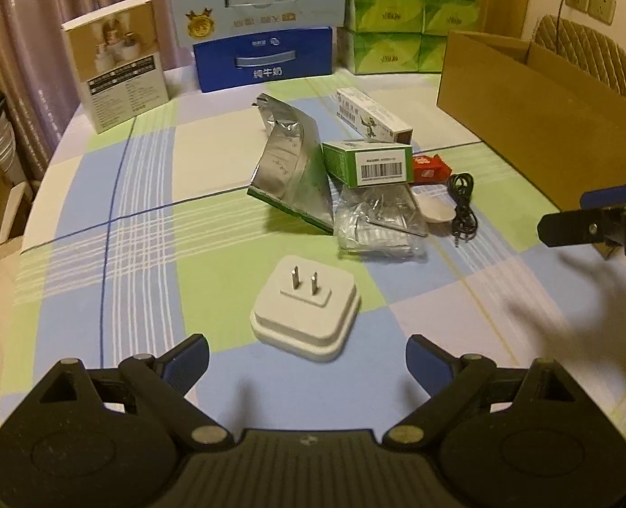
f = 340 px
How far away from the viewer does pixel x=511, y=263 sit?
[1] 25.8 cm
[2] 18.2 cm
1
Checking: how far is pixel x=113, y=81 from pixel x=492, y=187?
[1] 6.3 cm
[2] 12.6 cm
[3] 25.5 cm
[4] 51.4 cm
4
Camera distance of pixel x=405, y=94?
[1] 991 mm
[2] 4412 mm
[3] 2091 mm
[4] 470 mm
4
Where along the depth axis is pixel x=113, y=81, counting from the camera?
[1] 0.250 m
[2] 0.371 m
2
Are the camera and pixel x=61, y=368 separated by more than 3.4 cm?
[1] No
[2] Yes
2
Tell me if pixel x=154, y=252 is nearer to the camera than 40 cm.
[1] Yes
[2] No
1
